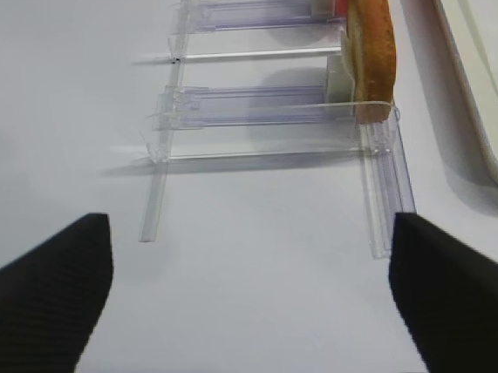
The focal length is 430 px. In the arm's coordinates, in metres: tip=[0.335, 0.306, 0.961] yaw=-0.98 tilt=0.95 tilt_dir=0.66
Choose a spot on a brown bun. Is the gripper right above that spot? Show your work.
Brown bun: pixel (371, 46)
Spot straight below the gripper: (280, 336)
Error right in the image ≈ 0.066 m
Error up in the image ≈ 0.146 m
Image right, in the arm's axes = (cos(yaw), sin(yaw)) = (cos(-0.98), sin(-0.98)) = (0.557, -0.830)
Image up, in the arm's axes = (-sin(yaw), cos(yaw)) = (0.830, 0.557)
Move = error right × image right + error up × image up = 0.066 × (0.557, -0.830) + 0.146 × (0.830, 0.557) = (0.158, 0.027) m
Goal = tip + move = (0.335, 0.306) + (0.158, 0.027) = (0.493, 0.333) m
Length of the move = √(0.158² + 0.027²) = 0.160 m
Lined up (within 0.02 m)? 0.160 ≥ 0.02, so no
